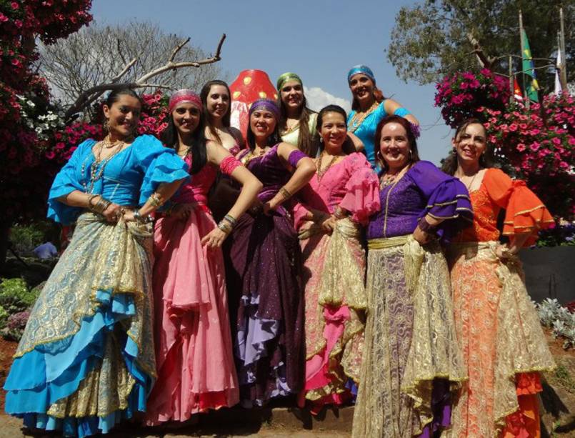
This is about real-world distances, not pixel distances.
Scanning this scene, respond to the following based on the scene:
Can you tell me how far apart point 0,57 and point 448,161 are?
492 centimetres

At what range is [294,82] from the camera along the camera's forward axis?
14.3 feet

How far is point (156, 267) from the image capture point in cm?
354

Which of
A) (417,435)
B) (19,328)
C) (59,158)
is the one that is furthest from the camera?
(59,158)

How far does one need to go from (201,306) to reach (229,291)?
1.24 ft

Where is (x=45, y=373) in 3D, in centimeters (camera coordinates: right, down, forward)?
(-139, 89, 306)

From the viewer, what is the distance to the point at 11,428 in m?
3.38

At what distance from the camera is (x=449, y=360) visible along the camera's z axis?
302 centimetres

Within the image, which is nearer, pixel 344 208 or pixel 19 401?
pixel 19 401

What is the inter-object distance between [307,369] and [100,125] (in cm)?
477

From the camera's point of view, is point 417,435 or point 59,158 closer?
point 417,435

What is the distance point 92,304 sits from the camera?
10.1ft

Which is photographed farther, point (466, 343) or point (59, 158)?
point (59, 158)

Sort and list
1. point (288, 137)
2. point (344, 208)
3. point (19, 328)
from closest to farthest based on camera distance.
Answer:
point (344, 208), point (288, 137), point (19, 328)

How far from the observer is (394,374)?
310 centimetres

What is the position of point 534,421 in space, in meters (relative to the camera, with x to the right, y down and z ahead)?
(1.44, 1.18, 3.09)

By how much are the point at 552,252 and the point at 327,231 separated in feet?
12.9

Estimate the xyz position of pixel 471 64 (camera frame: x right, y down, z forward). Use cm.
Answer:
(595, -498, 1712)

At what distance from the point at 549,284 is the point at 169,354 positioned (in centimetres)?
488

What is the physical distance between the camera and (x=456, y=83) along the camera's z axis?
19.9 feet

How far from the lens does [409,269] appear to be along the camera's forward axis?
3158mm

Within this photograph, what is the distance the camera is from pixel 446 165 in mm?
3631

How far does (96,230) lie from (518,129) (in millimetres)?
4541
